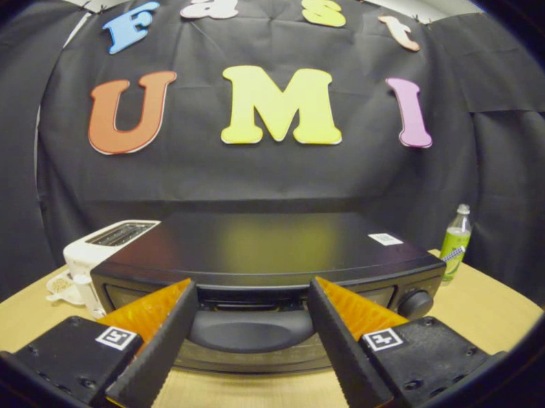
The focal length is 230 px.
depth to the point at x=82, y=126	50.1 centimeters
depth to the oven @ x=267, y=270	16.8 centimeters
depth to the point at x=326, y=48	61.4 centimeters
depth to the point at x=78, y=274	19.9 centimeters
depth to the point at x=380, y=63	62.4 centimeters
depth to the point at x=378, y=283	15.0 centimeters
